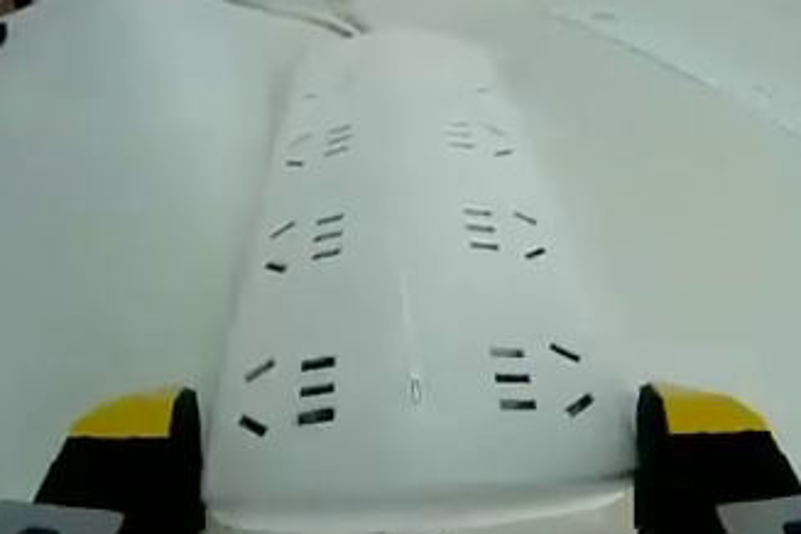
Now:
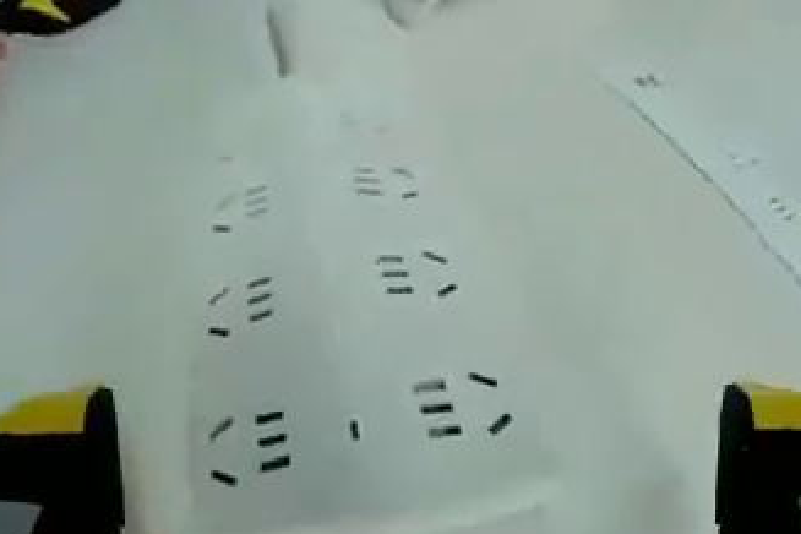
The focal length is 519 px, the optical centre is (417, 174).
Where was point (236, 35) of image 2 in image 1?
[169, 38]
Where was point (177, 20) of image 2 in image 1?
[86, 40]
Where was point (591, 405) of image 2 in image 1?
[742, 250]
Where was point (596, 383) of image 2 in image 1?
[734, 234]
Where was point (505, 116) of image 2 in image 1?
[510, 57]
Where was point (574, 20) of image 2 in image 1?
out of view
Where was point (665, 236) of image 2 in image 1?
[698, 123]
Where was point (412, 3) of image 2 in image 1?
out of view
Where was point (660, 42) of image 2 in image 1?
out of view
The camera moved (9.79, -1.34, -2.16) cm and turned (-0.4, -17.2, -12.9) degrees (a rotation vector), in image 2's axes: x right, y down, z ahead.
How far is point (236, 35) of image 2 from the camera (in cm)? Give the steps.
Match in image 1: (169, 38)
Lens distortion: too large to triangulate
Depth by eye: about 38.3 cm
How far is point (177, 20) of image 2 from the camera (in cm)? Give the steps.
Match in image 1: (86, 40)
Lens distortion: too large to triangulate
Depth by eye: about 42.5 cm
